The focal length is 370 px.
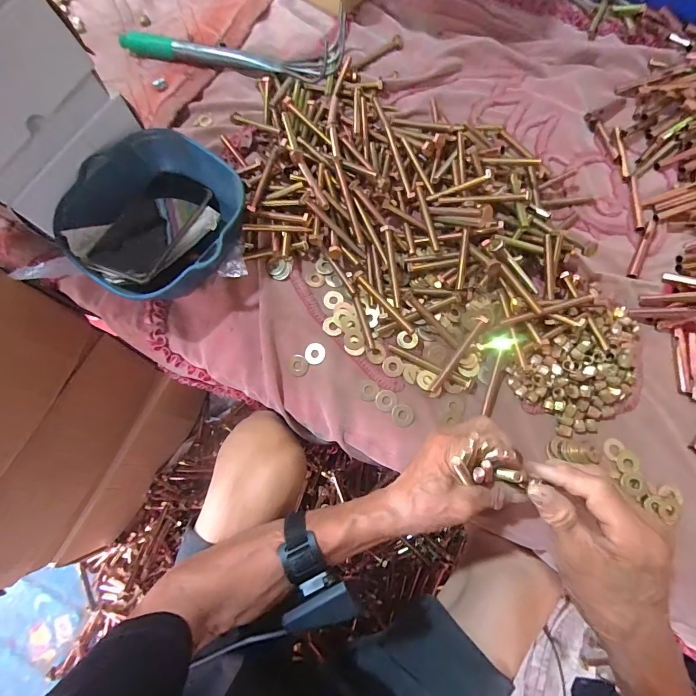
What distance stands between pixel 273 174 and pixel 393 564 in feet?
2.09

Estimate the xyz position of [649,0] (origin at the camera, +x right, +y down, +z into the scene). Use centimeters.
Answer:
(46.0, -53.1, 55.8)

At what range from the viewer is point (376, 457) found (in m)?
0.41

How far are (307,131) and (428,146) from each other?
0.17 meters

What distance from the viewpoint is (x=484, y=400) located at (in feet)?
1.37

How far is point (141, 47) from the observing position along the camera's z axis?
1.738 ft

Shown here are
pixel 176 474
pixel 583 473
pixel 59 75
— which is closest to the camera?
pixel 583 473

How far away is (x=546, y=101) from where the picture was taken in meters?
0.53

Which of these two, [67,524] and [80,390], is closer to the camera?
[80,390]

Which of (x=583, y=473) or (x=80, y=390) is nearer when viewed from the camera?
(x=583, y=473)

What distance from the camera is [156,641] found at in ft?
0.92

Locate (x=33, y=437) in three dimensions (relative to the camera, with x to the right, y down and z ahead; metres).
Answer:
(-0.400, 0.114, 0.466)

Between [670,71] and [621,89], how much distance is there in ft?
0.21

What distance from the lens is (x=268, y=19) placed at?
1.933ft

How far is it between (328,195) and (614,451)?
443 mm

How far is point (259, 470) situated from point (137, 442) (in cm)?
45.2

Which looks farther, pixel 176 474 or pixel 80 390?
pixel 176 474

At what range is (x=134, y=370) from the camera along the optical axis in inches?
24.80

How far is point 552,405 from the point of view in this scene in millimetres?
410

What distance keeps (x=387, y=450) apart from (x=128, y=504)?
2.040 feet

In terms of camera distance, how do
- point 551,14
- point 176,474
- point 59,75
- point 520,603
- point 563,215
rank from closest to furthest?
point 59,75, point 520,603, point 563,215, point 551,14, point 176,474

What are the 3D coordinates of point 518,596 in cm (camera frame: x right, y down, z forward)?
(20.5, 29.9, 43.9)

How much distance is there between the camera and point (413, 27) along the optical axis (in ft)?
1.89
